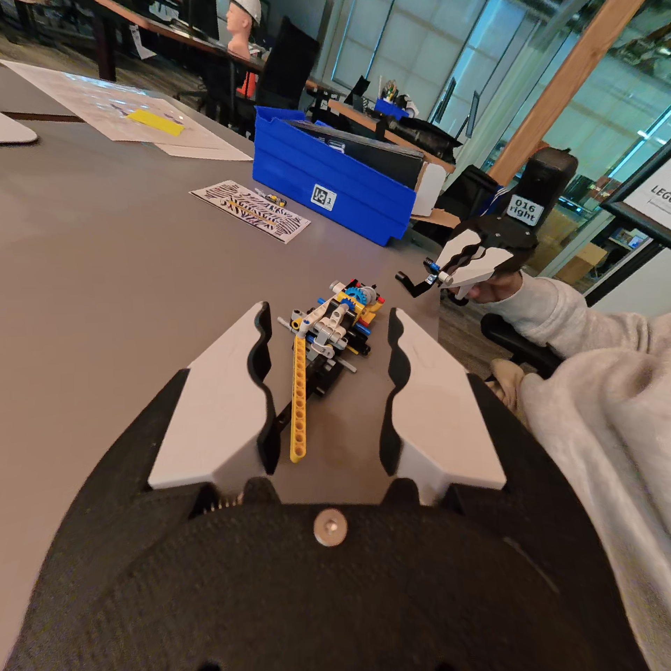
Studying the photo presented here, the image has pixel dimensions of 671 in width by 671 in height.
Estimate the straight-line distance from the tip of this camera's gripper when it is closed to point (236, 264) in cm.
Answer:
19.8

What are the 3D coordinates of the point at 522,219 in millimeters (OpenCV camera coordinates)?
(234, -145, 351)

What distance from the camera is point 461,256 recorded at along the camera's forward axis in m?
0.329

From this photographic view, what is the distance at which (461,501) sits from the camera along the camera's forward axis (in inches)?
2.32

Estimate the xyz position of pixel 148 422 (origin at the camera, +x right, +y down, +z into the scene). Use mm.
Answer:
(-49, 23, 74)

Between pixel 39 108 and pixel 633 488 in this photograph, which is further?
pixel 39 108

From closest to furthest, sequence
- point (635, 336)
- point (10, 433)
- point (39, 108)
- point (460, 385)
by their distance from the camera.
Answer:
point (460, 385) < point (10, 433) < point (635, 336) < point (39, 108)

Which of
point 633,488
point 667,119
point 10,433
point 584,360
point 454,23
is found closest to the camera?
point 10,433

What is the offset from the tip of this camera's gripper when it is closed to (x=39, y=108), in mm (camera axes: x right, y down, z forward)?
(-399, -291, 227)

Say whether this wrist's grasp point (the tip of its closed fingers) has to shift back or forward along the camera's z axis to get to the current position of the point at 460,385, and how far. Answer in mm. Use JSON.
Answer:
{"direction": "back", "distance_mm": 66}

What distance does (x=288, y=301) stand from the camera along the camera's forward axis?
29.5 centimetres

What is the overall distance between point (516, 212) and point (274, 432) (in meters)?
0.409

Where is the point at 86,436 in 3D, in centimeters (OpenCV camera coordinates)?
(-13.2, 5.4, 14.9)

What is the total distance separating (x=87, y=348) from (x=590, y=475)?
0.356 m

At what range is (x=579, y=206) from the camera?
14.100ft

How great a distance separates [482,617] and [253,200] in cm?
49.0

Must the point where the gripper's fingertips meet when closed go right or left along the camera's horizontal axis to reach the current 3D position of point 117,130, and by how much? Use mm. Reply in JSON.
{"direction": "left", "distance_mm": 329}

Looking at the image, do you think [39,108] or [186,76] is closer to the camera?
[39,108]

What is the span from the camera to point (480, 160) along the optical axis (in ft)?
13.577

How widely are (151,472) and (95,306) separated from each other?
0.203 m

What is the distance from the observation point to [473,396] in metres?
0.083

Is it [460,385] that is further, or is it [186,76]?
[186,76]

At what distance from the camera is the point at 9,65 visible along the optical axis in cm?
44.3

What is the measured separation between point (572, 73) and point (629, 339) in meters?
2.702

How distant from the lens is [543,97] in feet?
6.728

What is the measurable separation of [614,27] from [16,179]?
310.2 cm

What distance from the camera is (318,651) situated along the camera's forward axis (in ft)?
0.124
